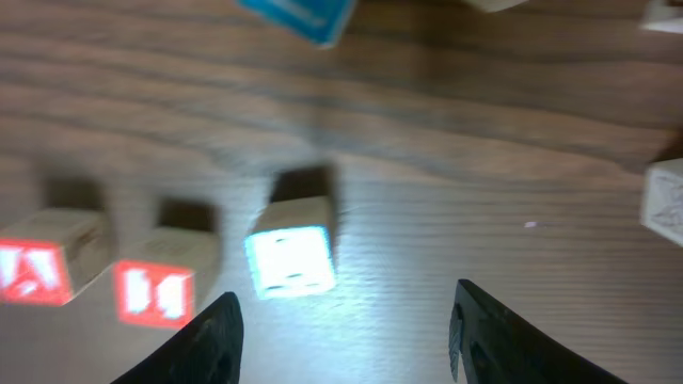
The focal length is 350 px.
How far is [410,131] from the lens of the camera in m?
0.145

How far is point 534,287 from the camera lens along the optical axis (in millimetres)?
169

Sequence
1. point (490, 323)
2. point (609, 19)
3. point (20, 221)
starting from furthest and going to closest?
point (20, 221) > point (609, 19) > point (490, 323)

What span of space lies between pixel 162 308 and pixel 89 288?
0.215 ft

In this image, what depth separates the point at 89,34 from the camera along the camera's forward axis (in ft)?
0.445

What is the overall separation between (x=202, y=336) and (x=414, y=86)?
0.377 ft

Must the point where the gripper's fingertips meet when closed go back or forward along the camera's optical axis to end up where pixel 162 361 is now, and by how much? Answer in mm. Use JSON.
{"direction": "back", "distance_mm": 32}

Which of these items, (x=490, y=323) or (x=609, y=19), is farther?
(x=609, y=19)

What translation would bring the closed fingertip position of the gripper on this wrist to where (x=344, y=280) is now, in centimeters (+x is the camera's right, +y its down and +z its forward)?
(0.3, 0.9, 7.6)

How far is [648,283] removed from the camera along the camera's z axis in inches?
6.57

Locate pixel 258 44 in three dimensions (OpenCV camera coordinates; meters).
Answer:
(-0.031, -0.057, 0.135)

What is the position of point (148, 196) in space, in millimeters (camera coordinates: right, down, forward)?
(-87, 3, 159)

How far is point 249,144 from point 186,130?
0.090 ft

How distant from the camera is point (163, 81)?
0.141m

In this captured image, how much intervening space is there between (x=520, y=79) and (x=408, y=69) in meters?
0.045

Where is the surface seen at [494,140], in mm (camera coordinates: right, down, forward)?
(66, -21, 145)

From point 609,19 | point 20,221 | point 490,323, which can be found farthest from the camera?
point 20,221

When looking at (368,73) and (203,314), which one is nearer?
(203,314)

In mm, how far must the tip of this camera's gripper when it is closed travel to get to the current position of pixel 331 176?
71

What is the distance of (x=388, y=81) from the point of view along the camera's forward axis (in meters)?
0.139

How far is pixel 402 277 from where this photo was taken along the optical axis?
0.169 m

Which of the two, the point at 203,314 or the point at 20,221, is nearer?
the point at 203,314

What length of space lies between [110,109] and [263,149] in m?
0.066

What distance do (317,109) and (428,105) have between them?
0.149 ft

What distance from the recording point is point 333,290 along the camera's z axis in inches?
6.81

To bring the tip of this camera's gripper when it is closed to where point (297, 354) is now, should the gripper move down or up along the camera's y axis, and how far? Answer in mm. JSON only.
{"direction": "down", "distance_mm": 55}

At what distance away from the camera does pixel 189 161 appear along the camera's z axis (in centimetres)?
15.2
